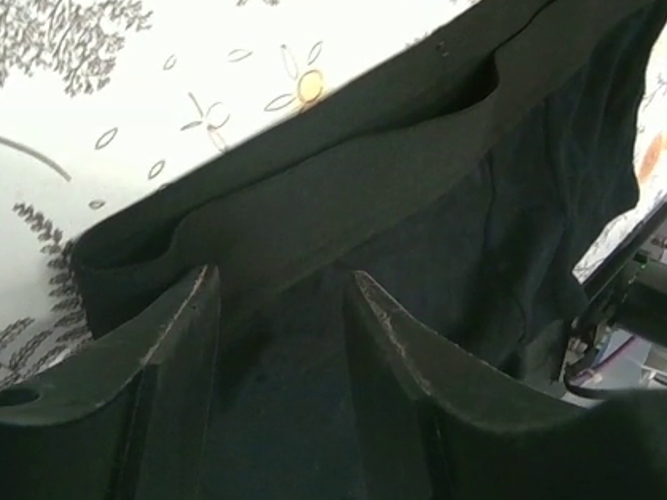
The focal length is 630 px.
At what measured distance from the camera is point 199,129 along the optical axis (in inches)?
5.65

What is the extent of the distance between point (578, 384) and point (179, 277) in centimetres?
46.5

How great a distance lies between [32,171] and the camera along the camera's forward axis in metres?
0.12

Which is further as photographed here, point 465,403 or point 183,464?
point 183,464

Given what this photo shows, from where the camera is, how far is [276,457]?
0.22m

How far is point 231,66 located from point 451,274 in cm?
16.1

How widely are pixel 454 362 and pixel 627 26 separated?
274mm

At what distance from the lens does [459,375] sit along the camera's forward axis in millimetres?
87

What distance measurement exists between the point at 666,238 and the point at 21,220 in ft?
1.88

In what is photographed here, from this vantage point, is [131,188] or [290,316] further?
[290,316]

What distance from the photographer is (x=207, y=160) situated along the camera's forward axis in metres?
0.15

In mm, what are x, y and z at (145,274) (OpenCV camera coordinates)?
(-44, 6, 145)

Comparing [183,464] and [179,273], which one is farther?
[179,273]

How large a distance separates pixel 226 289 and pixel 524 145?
6.61 inches

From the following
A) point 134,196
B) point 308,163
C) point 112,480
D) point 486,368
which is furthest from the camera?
point 308,163

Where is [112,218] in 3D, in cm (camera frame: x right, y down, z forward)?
(-4.9, -0.7, 13.5)

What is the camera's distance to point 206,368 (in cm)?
13.5

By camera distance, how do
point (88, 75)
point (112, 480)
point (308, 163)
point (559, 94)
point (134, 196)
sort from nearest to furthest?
point (112, 480)
point (88, 75)
point (134, 196)
point (308, 163)
point (559, 94)

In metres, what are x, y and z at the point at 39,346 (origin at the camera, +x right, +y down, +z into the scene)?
(-0.065, 0.021, 0.134)

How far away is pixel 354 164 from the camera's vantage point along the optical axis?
7.37 inches

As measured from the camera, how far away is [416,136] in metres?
0.20

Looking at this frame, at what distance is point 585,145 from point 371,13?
19.2cm

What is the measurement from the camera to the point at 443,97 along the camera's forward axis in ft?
0.70
